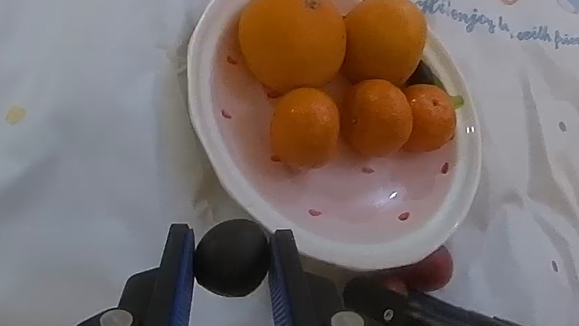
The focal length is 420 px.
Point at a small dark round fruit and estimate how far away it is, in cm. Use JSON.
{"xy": [232, 252], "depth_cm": 11.2}
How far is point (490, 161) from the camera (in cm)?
26.4
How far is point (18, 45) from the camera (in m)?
0.196
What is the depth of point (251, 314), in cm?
19.5
